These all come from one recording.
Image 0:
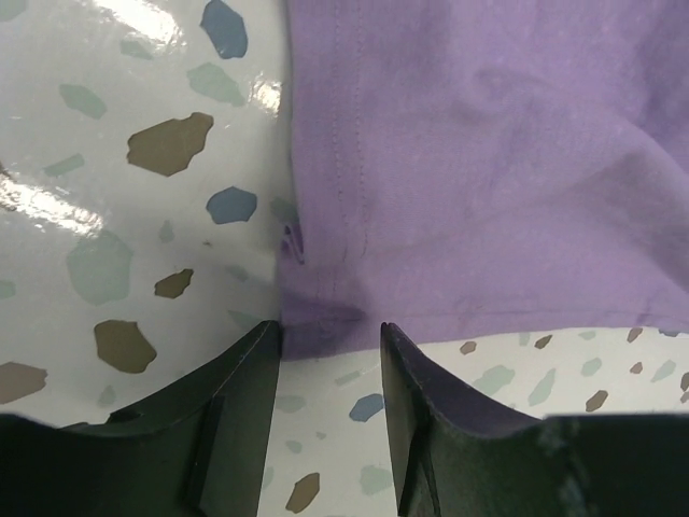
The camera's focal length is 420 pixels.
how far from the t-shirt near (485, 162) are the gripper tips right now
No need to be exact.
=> 84 mm.
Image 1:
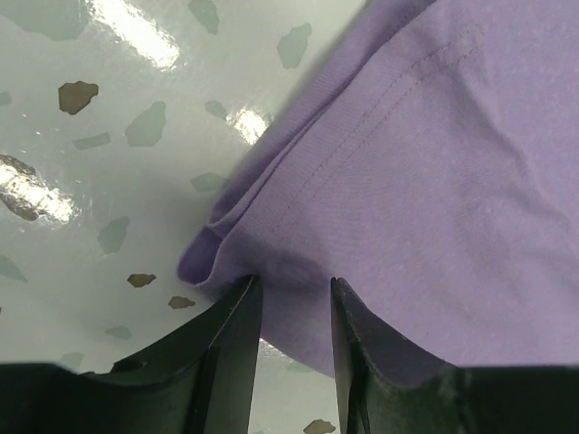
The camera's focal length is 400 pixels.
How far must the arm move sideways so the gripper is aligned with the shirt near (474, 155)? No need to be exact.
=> Right 73 mm.
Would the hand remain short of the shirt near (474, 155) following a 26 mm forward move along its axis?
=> Yep.
